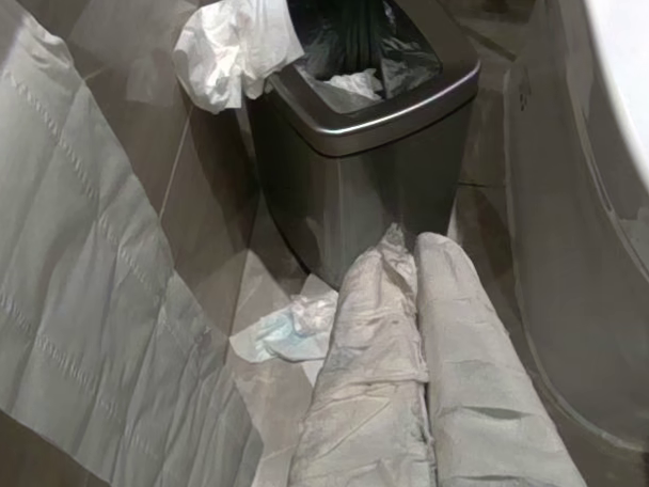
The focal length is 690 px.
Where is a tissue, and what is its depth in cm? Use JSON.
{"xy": [239, 41], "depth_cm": 61.7}
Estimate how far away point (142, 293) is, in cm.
29.3
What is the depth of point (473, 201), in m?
0.942
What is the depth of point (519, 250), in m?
0.874
